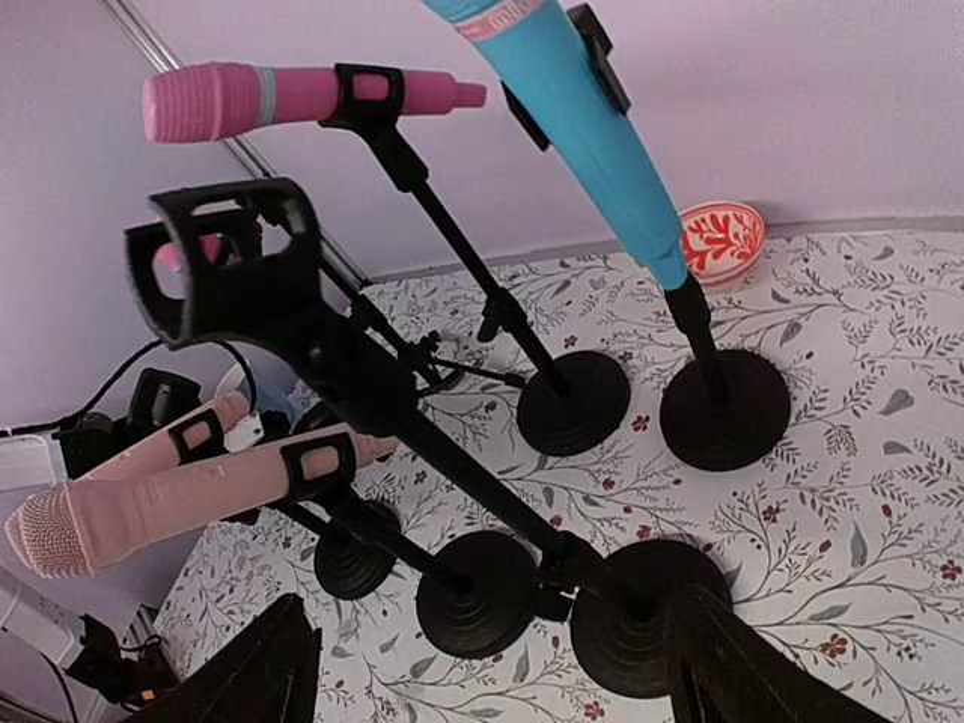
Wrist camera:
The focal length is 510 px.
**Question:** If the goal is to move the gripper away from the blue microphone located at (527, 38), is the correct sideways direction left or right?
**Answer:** left

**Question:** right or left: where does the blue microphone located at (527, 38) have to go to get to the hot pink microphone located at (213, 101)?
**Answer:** left

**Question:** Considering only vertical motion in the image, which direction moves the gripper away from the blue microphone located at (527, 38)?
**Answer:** down

